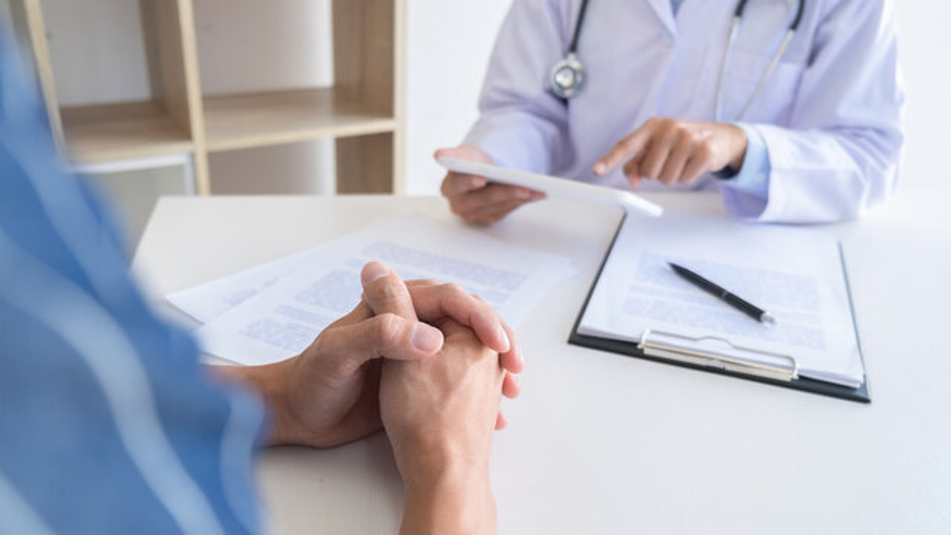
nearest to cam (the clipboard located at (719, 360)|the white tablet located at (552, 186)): clipboard
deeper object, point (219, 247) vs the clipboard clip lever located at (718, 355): point (219, 247)
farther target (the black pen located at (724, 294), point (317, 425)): black pen located at (724, 294)
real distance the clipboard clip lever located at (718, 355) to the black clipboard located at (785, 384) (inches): 2
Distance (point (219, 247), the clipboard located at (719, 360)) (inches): 18
